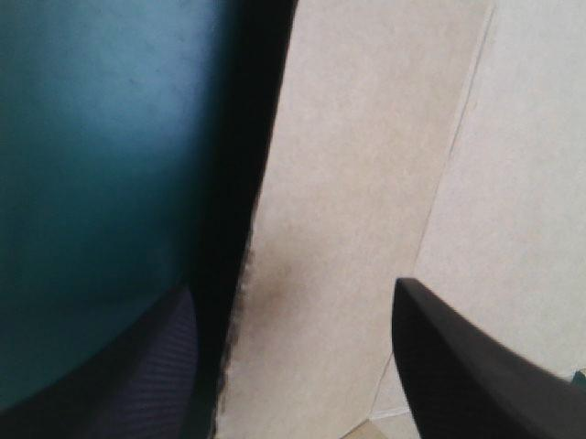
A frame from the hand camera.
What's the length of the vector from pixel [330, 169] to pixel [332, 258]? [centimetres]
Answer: 3 centimetres
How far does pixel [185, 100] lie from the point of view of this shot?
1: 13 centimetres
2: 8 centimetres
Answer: 1
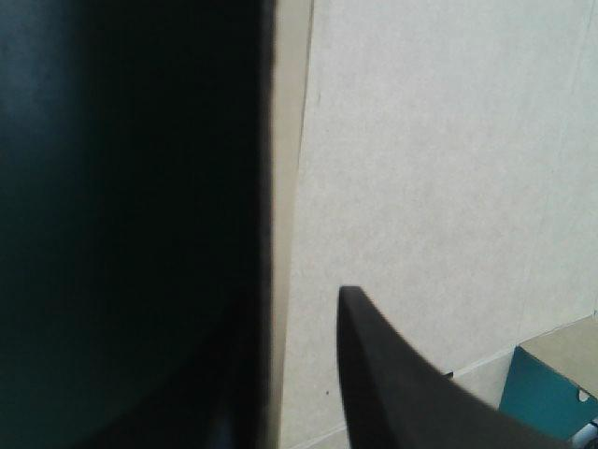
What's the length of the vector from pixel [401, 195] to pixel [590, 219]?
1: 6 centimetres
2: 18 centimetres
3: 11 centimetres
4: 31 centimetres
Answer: 2
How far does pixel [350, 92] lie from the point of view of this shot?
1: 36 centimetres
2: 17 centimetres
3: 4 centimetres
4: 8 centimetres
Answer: 2
